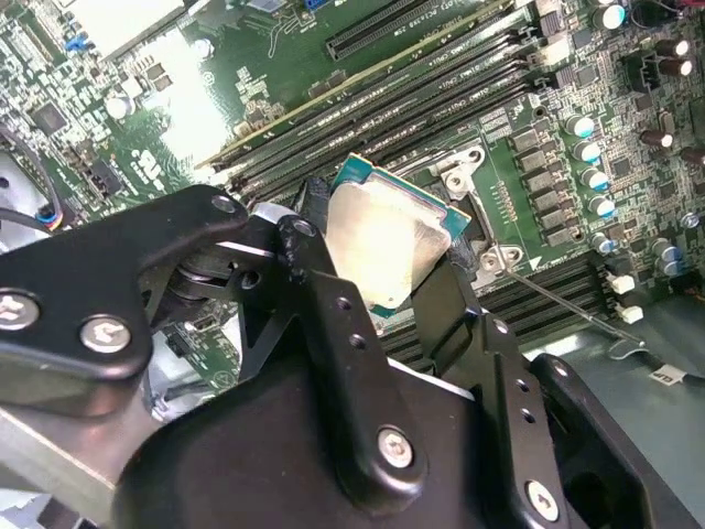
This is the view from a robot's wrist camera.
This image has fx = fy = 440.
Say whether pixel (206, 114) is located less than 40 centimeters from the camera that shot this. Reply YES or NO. YES
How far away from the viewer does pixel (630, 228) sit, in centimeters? Pixel (630, 228) sits about 21 centimeters away.
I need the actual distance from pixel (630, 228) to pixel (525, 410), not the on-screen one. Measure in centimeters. Roughly 17 centimeters.
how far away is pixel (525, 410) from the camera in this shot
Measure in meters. I'd say 0.09 meters.
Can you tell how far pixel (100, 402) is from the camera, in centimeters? Roughly 6 centimeters from the viewpoint.
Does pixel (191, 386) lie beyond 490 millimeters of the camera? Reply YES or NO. NO
